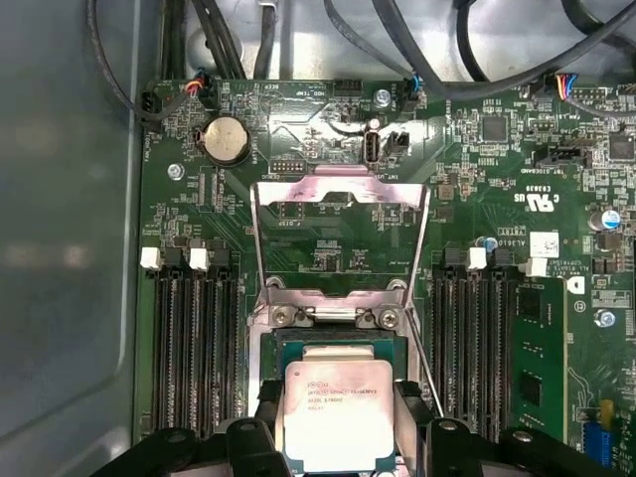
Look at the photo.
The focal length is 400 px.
more distant: the flat silver-grey square cpu at (x=338, y=418) or the spot at (x=383, y=237) ... The spot at (x=383, y=237).
the flat silver-grey square cpu at (x=338, y=418) / the spot at (x=463, y=224) distance ... 3.9 in.
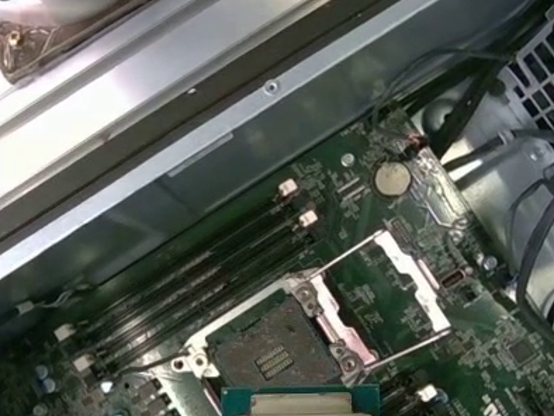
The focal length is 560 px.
more distant: the cpu cover at (x=422, y=277) or the spot at (x=464, y=89) ... The spot at (x=464, y=89).
the spot at (x=284, y=413) / the cpu cover at (x=422, y=277) distance ... 5.4 in.
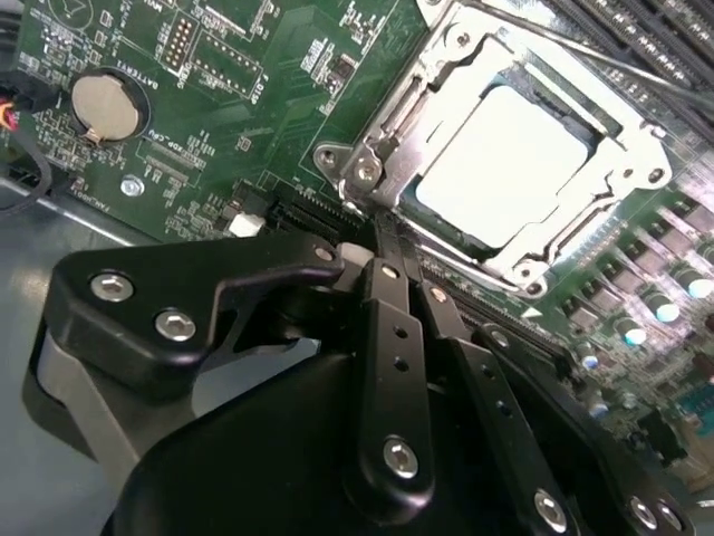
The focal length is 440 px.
more distant: the spot at (x=452, y=79) or the spot at (x=310, y=515) ... The spot at (x=452, y=79).
the spot at (x=310, y=515) / the lowered cpu cover at (x=607, y=184) distance ... 5.5 in.
